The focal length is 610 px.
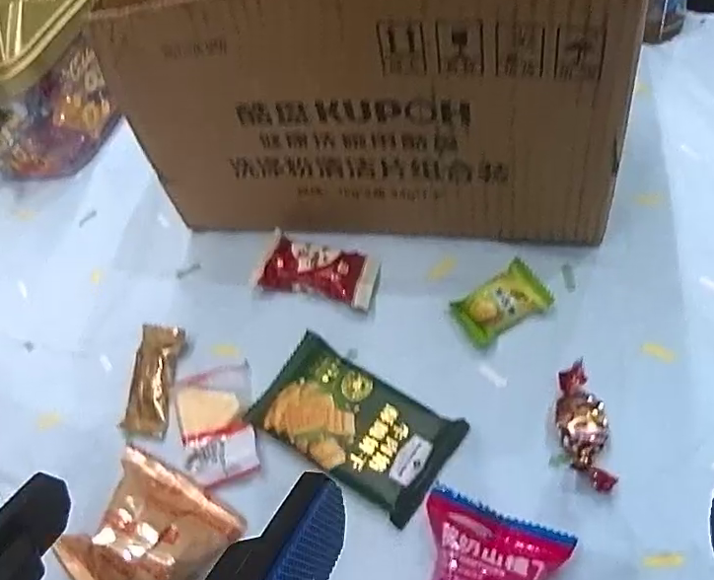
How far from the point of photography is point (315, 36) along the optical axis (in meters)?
0.215

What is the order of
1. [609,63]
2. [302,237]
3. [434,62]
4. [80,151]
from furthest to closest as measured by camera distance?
[80,151]
[302,237]
[434,62]
[609,63]

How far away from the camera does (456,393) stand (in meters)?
0.262

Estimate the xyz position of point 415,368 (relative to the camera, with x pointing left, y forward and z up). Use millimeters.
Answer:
(-26, 273, -35)

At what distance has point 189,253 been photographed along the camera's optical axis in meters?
0.343

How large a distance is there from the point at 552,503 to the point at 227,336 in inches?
6.95

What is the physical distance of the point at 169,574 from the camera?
219 mm

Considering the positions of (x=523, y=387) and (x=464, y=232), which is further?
(x=464, y=232)

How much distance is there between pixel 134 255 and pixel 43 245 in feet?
0.296

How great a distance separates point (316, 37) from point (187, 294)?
16.5cm

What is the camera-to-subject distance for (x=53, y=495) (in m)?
0.143

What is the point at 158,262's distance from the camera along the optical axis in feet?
1.136

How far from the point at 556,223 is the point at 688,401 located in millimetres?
104

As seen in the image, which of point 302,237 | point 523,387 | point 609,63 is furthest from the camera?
point 302,237

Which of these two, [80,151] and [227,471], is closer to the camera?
[227,471]

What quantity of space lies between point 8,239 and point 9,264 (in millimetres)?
27

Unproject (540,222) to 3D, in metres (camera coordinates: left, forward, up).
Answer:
(-0.086, 0.277, 0.032)

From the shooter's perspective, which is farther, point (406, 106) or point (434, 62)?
point (406, 106)

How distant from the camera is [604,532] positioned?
21.3 centimetres

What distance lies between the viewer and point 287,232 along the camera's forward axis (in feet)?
1.084

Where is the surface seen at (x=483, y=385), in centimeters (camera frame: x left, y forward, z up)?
(-5.5, 26.1, -4.2)

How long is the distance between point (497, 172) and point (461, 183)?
19mm

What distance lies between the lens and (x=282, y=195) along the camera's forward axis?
304 millimetres
